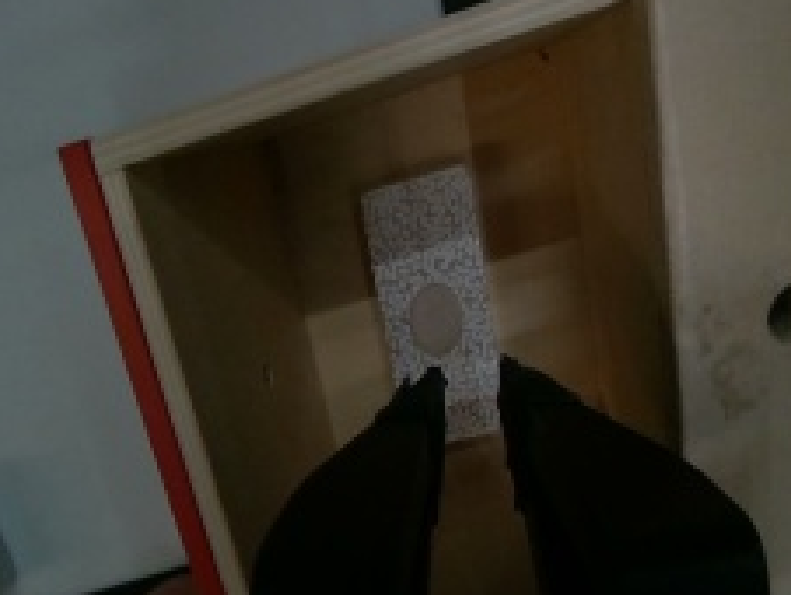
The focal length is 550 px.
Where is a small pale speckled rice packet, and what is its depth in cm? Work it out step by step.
Location: (432, 257)
Edges: (382, 316), (492, 296)
Span in the image = sqrt((492 - 382)^2 + (316 - 296)^2) = 112 px
True span ≈ 3.7 cm
Depth = focal length * true span / span in the image = 550 * 3.7 / 112 = 18.2 cm
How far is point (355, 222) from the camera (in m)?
0.196
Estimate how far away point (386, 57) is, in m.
0.098
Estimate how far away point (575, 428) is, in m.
0.103
